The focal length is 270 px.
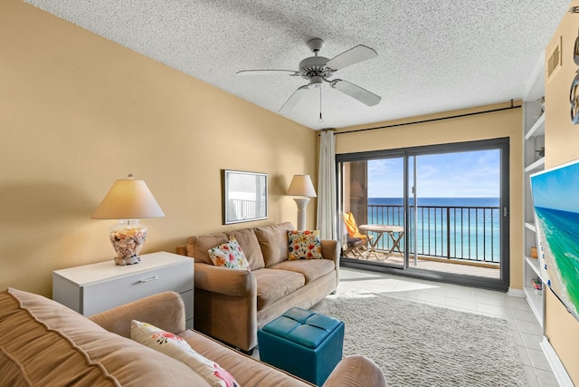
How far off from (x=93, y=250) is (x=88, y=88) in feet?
4.10

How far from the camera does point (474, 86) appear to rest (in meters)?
2.99

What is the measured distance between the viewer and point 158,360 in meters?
0.63

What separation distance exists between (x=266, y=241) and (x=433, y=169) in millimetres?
3034

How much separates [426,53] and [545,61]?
3.15ft

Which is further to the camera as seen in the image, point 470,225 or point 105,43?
point 470,225

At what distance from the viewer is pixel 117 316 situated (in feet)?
4.36

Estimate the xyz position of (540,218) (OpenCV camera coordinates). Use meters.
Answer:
(1.57, 0.16, 1.67)

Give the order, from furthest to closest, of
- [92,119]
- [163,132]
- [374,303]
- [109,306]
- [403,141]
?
[403,141]
[374,303]
[163,132]
[92,119]
[109,306]

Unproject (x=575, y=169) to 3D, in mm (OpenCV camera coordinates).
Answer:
(1182, -101, 1103)

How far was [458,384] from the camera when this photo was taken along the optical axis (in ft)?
5.90

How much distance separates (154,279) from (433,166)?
426cm

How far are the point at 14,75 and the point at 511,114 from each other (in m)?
4.95

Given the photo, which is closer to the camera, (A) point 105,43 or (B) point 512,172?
(A) point 105,43

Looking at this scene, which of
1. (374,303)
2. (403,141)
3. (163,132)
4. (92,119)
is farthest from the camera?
(403,141)

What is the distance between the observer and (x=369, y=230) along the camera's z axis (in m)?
4.94

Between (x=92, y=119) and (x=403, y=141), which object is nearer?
(x=92, y=119)

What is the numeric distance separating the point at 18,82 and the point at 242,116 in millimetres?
2064

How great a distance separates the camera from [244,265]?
8.80 feet

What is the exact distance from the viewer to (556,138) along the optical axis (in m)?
1.95

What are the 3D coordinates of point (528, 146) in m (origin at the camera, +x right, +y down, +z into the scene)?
(2.93, -0.58, 3.27)

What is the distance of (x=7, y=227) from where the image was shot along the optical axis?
5.53ft

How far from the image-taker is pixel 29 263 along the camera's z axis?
1.76m
